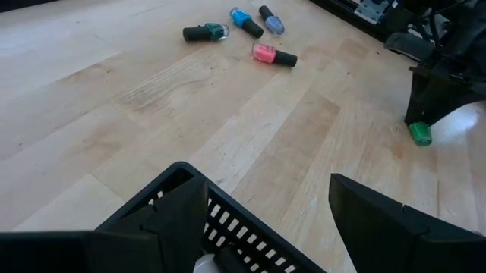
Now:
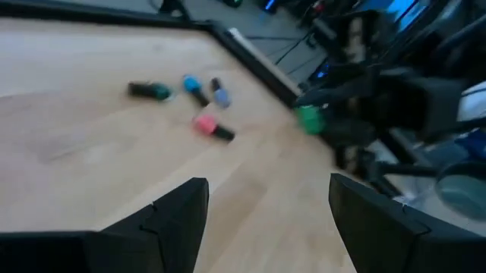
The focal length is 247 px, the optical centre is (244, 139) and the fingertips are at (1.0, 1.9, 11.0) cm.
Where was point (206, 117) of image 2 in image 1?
[264, 48]
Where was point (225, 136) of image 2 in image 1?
[286, 63]
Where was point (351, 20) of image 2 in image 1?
out of view
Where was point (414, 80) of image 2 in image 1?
out of view
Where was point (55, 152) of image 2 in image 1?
[137, 106]
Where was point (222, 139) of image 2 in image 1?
[285, 66]
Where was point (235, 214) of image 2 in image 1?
[313, 135]
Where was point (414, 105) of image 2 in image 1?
out of view
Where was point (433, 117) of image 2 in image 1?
out of view
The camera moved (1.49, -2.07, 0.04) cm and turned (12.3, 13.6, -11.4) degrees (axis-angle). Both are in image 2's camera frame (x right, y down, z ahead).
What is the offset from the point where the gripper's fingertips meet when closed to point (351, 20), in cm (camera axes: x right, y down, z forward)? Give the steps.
Same point in image 1: out of view, so can't triangulate
Depth: about 24.5 cm
Right of the camera = (x - centre x) * depth / focal length = (351 - 244) * 24.5 / 247 = 10.6 cm
Down from the camera = (y - centre y) * depth / focal length = (20 - 139) * 24.5 / 247 = -11.8 cm
Offset = (right, down, depth) - fingertips = (10.6, -11.8, 24.5) - (1.0, 1.9, 11.0) = (9.6, -13.7, 13.5) cm
Between the fingers? no
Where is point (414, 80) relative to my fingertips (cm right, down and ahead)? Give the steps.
Same point in image 1: out of view, so can't triangulate
Depth: about 23.6 cm
Right of the camera: about 16.5 cm
Down from the camera: about -5.7 cm
Offset = (right, down, depth) - fingertips = (16.5, -5.7, 23.6) - (1.0, 1.9, 11.0) = (15.5, -7.6, 12.6) cm
Between the fingers? no
